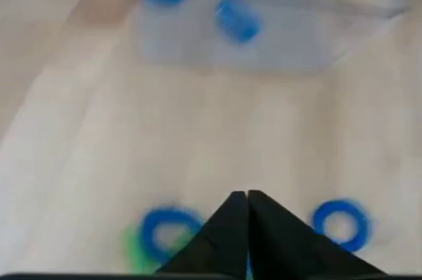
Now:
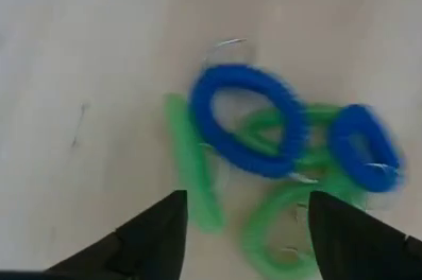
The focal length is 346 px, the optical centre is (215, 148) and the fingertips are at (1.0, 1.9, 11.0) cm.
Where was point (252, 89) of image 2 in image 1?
[177, 222]
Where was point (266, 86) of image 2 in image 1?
[185, 219]
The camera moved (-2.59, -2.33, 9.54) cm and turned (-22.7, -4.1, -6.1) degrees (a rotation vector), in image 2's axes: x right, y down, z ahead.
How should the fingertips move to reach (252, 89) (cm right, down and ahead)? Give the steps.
In image 1: (177, 222)
Lens distortion: small
Without the rotation = (177, 222) rotated by (22.7, 4.1, 6.1) degrees = (202, 80)
Disparity in x = 202 − 252 = -50 px
Pixels from centre = 202 − 215 = -13 px
Depth = (focal length × move right − pixels from centre × move ahead) / disparity = (346 × (-2.59) − (-13) × 9.54) / (-50) = (-896.14 − (-124.02)) / (-50) = -772.12 / (-50) = 15.4 cm
Right of the camera = (x − centre x) × depth / focal length = (252 − 215) × 15.4 / 346 = 1.6 cm
Down from the camera = (y − centre y) × depth / focal length = (89 − 148) × 15.4 / 346 = -2.6 cm
From the fingertips = (right, down, depth) − fingertips = (1.6, -2.6, 15.4) − (1.0, 1.9, 11.0) = (0.6, -4.5, 4.4) cm
Would closing now pinch that exact spot? no
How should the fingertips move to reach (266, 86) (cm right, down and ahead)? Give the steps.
In image 1: (185, 219)
Lens distortion: small
Without the rotation = (185, 219) rotated by (22.7, 4.1, 6.1) degrees = (210, 78)
Disparity in x = 210 − 266 = -56 px
Pixels from centre = 210 − 215 = -5 px
Depth = (focal length × move right − pixels from centre × move ahead) / disparity = (346 × (-2.59) − (-5) × 9.54) / (-56) = (-896.14 − (-47.7)) / (-56) = -848.44 / (-56) = 15.2 cm
Right of the camera = (x − centre x) × depth / focal length = (266 − 215) × 15.2 / 346 = 2.2 cm
Down from the camera = (y − centre y) × depth / focal length = (86 − 148) × 15.2 / 346 = -2.7 cm
From the fingertips = (right, down, depth) − fingertips = (2.2, -2.7, 15.2) − (1.0, 1.9, 11.0) = (1.2, -4.6, 4.2) cm
Would closing now pinch that exact spot? no
